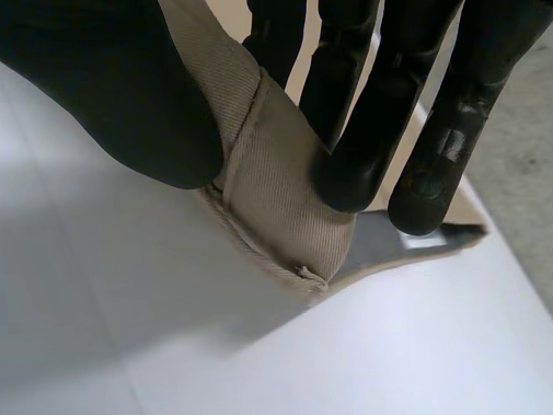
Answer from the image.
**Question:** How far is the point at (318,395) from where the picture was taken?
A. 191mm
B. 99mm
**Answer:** A.

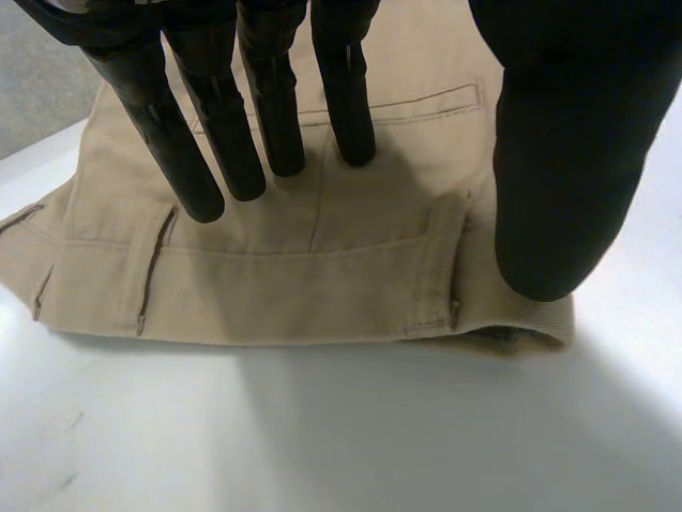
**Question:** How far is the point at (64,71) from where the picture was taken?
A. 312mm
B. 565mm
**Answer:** B.

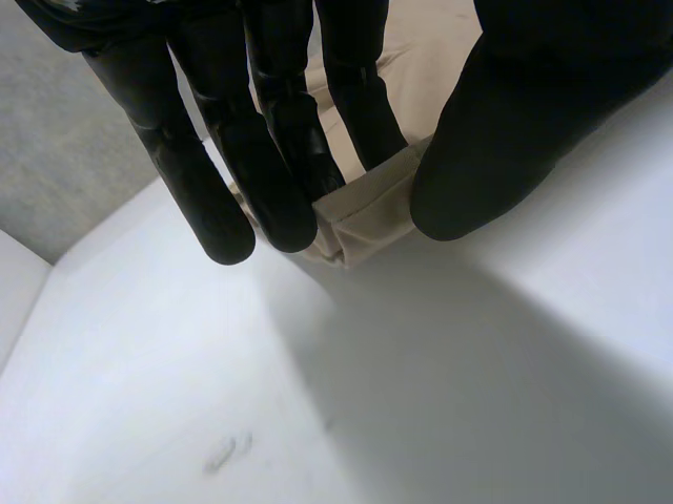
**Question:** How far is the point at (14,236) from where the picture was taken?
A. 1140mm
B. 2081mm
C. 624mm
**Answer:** C.

